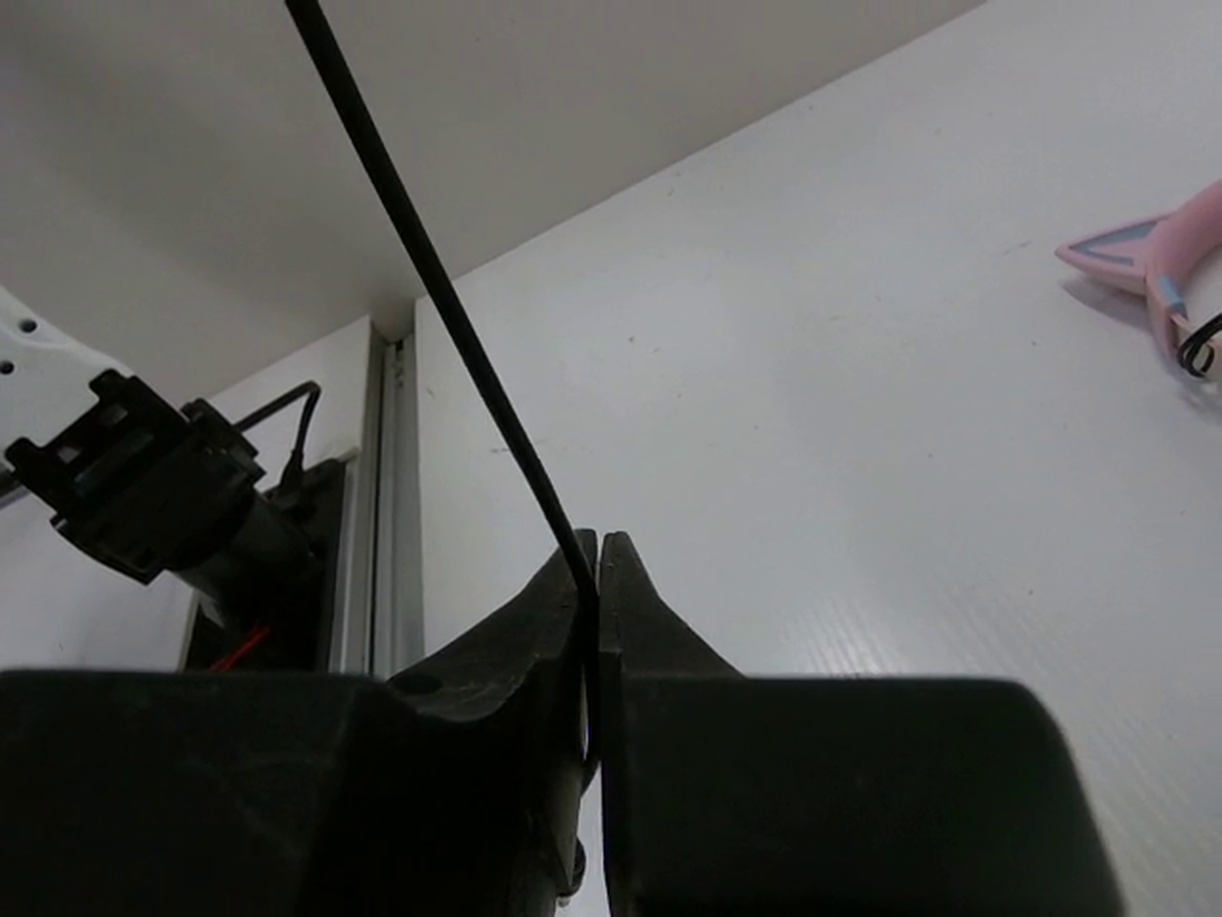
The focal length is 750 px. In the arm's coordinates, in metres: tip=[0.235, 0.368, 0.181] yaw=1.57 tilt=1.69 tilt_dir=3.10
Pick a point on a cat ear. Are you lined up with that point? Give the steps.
Cat ear: at (1110, 256)
Going straight down, the gripper lands at: (795, 840)
Gap right in the image ≈ 0.190 m
Gap up in the image ≈ 0.217 m
Image right, in the arm's axes = (cos(yaw), sin(yaw)) = (cos(1.57), sin(1.57)) = (0.001, 1.000)
Image up, in the arm's axes = (-sin(yaw), cos(yaw)) = (-1.000, 0.001)
Move = gap right × image right + gap up × image up = 0.190 × (0.001, 1.000) + 0.217 × (-1.000, 0.001) = (-0.217, 0.190) m
New position = tip + move = (0.235, 0.368) + (-0.217, 0.190) = (0.018, 0.558) m
Length of the move = √((-0.217)² + 0.190²) = 0.288 m
Lined up (within 0.02 m)? 0.288 ≥ 0.02, so no
